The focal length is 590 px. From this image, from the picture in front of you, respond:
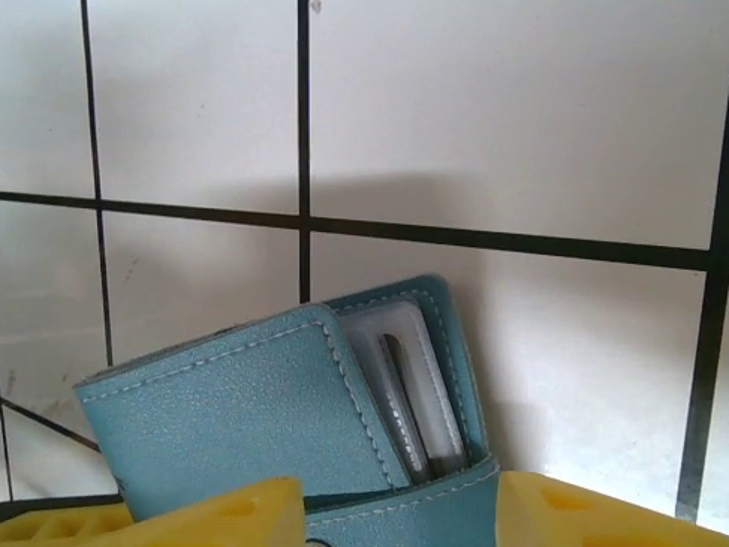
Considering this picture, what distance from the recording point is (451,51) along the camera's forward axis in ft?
0.425

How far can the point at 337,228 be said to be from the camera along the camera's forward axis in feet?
0.508

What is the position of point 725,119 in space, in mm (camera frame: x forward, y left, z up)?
(101, -63, 27)

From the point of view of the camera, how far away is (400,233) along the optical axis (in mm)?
144

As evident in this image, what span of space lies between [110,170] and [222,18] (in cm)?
7.4

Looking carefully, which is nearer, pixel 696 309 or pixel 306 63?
pixel 696 309

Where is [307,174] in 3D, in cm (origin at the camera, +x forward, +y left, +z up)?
(15.8, 1.5, 2.6)

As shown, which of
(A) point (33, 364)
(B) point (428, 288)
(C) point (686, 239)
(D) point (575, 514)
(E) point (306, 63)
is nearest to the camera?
(D) point (575, 514)

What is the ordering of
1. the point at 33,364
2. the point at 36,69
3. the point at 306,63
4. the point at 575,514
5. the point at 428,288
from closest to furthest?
the point at 575,514 → the point at 428,288 → the point at 306,63 → the point at 36,69 → the point at 33,364

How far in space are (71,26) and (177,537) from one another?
0.202m

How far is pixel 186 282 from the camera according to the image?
0.195 meters

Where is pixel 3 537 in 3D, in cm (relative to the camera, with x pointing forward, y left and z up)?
(15.5, 9.4, -6.9)

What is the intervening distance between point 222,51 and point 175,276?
0.239 feet

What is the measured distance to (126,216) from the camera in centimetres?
20.9

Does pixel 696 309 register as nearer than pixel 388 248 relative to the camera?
Yes

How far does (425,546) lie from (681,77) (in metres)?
0.104

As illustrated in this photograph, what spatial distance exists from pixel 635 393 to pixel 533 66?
2.72 inches

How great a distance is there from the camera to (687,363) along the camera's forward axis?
109mm

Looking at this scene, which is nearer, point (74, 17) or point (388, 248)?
point (388, 248)

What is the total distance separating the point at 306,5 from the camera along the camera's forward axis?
151mm

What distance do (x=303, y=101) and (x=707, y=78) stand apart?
94 millimetres

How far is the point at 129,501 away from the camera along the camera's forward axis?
135 mm

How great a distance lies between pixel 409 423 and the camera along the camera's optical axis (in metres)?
0.123
